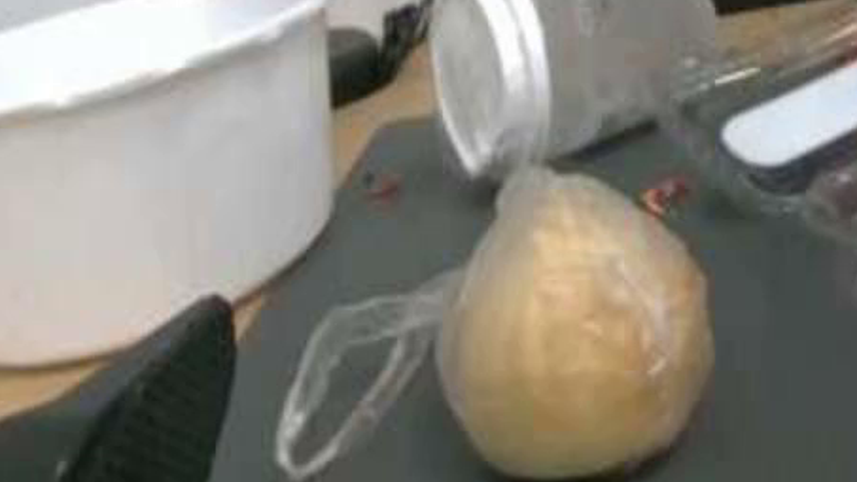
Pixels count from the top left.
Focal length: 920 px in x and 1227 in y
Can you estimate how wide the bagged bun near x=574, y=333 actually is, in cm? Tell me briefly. Edge to edge, the bagged bun near x=574, y=333 spans 7 cm.
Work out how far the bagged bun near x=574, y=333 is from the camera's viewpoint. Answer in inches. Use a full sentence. The bagged bun near x=574, y=333 has a depth from the camera of 10 in.
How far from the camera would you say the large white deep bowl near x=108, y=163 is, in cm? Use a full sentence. The depth of the large white deep bowl near x=108, y=163 is 36 cm.
